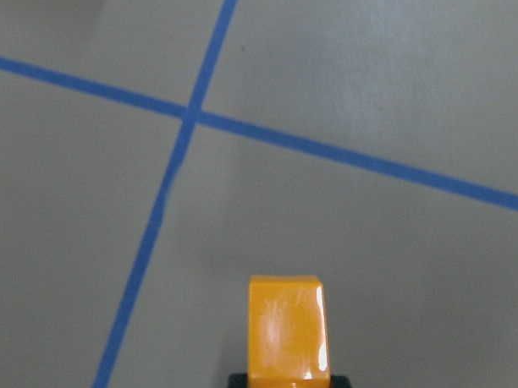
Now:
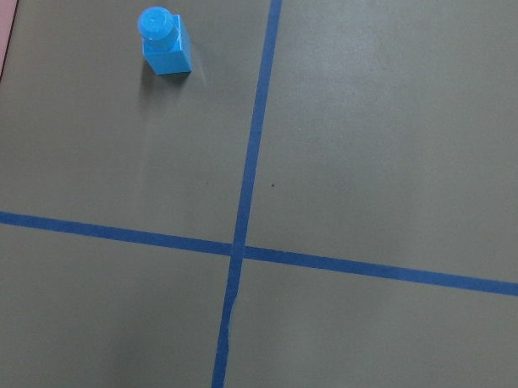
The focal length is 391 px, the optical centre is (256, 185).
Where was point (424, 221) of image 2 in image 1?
[421, 146]
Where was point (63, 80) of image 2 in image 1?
out of view
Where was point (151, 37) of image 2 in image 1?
out of view
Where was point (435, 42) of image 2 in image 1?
out of view
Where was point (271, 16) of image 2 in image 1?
out of view
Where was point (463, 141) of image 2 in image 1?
[477, 65]
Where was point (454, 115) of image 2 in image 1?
[470, 36]
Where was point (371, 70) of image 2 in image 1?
out of view
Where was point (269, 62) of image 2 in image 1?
out of view
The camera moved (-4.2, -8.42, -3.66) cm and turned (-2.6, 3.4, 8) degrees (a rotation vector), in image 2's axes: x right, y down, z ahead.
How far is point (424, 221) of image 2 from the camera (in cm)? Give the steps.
Same point in image 1: (421, 146)
Lens distortion: small
With the camera's turn undone = (421, 146) rotated by (2.6, -3.4, -8) degrees = (387, 108)
Parallax in y = 108 − 221 = -113 px
Pixels from centre = 108 − 185 = -77 px
Depth = (focal length × move down − pixels from centre × move ahead) / parallax = (391 × (-8.42) − (-77) × (-3.66)) / (-113) = (-3292.22 − 281.82) / (-113) = -3574.04 / (-113) = 31.6 cm
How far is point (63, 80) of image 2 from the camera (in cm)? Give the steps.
Same point in image 1: out of view, so can't triangulate
Depth by eye ≈ 34.4 cm
